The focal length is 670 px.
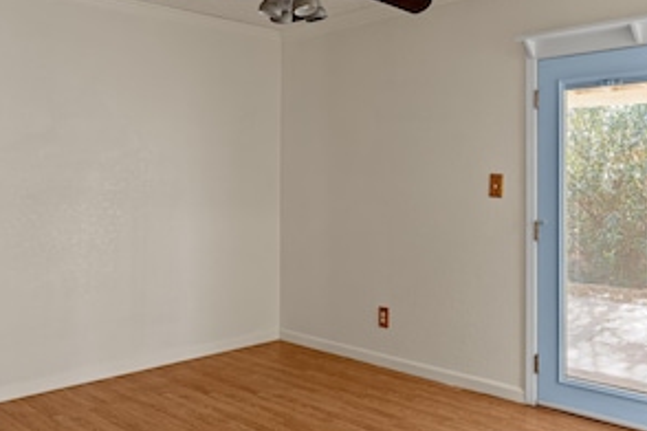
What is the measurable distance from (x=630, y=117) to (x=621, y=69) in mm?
259

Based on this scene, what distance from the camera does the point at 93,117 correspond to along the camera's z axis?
4.46 metres

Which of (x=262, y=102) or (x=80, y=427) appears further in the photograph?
(x=262, y=102)

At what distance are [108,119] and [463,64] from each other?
2368 millimetres

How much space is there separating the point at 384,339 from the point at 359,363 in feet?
0.90

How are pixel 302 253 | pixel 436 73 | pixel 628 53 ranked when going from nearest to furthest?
pixel 628 53 → pixel 436 73 → pixel 302 253

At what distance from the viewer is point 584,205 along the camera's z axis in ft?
11.8

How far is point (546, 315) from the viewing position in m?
3.76

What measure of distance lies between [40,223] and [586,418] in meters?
3.43

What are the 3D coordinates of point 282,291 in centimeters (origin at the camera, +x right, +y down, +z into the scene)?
(-32, 62, 554)

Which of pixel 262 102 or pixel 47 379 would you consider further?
pixel 262 102

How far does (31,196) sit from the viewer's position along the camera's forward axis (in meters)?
4.23

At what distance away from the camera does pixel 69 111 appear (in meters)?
4.35

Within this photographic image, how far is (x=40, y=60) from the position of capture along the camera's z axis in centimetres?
422

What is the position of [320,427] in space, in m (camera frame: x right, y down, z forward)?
(-0.01, 1.12, 3.58)

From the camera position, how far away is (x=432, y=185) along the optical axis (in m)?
4.36

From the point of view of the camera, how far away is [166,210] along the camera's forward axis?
4.84m

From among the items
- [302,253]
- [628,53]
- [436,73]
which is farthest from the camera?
[302,253]

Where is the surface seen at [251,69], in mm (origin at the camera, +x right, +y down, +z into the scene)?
(-556, -1169, 5302)

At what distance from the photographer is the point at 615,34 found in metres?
3.41

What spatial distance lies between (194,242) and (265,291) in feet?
2.56

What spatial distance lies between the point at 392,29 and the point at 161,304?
2.53 metres
